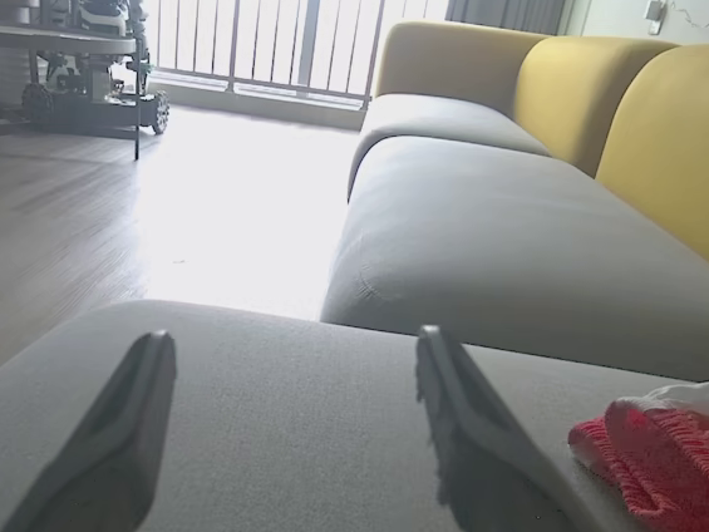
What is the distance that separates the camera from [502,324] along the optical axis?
71.8cm

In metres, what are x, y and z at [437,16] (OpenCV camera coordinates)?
(0.426, -1.313, 3.245)

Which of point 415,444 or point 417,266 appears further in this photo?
point 417,266

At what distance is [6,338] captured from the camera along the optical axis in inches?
41.02

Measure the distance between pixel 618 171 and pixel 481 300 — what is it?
2.838 feet

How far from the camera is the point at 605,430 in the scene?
0.382m

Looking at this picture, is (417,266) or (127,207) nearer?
(417,266)

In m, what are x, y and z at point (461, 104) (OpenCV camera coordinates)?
(0.385, -0.598, 2.302)

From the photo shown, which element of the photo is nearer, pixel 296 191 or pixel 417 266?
pixel 417 266

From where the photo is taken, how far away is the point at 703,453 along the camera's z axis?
33.1cm

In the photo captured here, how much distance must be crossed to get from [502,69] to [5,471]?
2.411m

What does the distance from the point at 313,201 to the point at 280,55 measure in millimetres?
1663

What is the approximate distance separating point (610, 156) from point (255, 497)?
137.0 centimetres

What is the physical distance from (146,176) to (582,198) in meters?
1.418

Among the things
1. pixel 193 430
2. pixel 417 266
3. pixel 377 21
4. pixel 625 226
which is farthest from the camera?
pixel 377 21

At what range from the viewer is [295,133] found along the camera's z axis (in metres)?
2.984

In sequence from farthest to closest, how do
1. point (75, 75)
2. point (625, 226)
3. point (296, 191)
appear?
point (75, 75)
point (296, 191)
point (625, 226)

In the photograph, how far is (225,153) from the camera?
2.444 meters

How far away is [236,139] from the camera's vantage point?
2680mm

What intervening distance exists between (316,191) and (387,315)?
144.0 centimetres

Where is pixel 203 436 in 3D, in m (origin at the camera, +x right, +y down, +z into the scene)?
(-0.095, 0.107, 0.380)

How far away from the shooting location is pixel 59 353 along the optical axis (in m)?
0.450

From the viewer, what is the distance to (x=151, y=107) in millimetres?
2546
